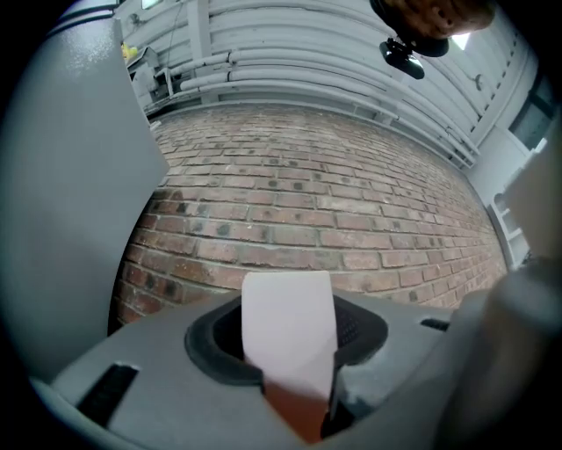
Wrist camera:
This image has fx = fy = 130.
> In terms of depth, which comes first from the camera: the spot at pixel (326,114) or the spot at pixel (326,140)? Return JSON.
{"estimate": "spot at pixel (326,140)"}
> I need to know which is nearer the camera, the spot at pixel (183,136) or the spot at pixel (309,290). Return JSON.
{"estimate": "spot at pixel (309,290)"}
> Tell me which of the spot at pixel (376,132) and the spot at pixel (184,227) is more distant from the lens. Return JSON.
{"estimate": "spot at pixel (376,132)"}
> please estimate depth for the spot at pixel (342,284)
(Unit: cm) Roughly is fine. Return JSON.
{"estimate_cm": 28}
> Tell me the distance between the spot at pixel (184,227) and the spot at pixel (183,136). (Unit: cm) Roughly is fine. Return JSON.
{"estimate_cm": 65}
